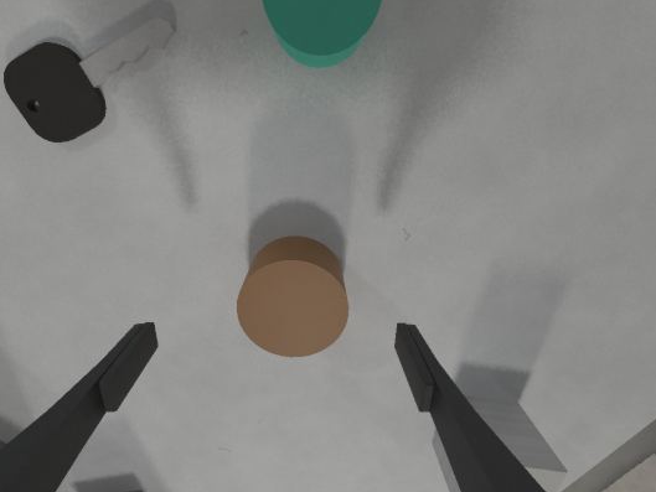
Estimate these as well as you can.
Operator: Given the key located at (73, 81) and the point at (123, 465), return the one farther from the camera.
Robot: the point at (123, 465)
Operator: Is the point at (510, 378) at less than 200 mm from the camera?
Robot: yes
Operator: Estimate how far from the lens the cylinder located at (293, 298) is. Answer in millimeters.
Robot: 107 mm
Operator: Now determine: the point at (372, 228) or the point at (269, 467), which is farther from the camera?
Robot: the point at (269, 467)
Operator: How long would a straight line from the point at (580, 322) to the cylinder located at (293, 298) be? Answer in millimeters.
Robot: 121 mm
